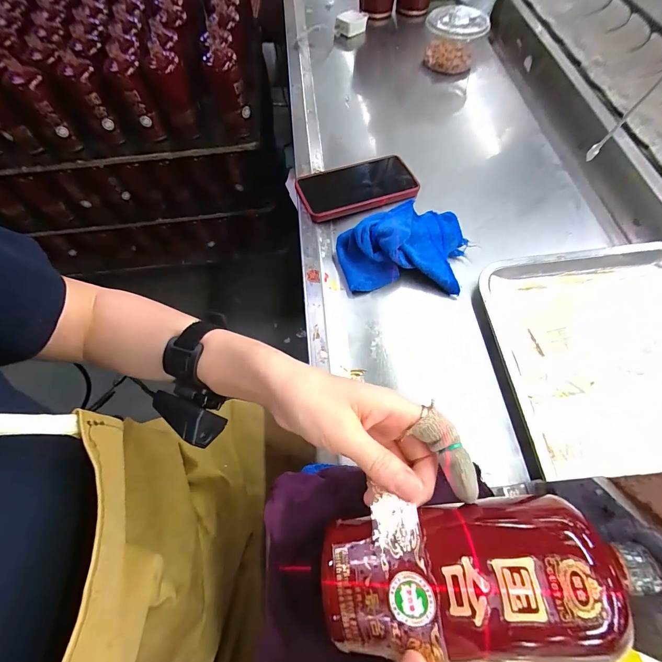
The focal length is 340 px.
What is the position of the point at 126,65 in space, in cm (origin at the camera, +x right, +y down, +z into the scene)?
(-44.5, -57.8, 74.1)

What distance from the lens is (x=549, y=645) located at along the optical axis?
0.602 ft

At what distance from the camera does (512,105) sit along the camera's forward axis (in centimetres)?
67.3

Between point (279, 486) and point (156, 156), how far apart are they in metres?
0.910

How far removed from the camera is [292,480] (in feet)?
0.960

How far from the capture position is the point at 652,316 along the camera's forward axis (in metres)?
0.394

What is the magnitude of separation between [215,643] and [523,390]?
0.398m

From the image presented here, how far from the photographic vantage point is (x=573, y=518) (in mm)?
208

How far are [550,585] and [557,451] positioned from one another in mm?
186

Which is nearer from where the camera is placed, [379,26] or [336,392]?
[336,392]

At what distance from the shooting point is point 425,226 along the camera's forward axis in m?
0.435

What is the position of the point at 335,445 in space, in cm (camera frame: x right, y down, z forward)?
(0.3, 7.5, 22.4)

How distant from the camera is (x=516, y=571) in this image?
182mm

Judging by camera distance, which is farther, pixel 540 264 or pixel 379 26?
pixel 379 26

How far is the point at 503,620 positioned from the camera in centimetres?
17.7

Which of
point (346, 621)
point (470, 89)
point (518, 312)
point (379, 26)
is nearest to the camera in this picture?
point (346, 621)

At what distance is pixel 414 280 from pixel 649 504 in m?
0.291

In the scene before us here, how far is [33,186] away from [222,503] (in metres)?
1.070

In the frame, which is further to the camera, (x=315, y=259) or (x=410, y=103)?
(x=410, y=103)

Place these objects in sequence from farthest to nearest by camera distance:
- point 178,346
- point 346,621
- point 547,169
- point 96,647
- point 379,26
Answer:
point 379,26
point 547,169
point 178,346
point 346,621
point 96,647

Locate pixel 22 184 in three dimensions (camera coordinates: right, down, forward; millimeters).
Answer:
(-846, -403, 935)

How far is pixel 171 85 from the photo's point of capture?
2.621 ft

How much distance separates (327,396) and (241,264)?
1.142 metres
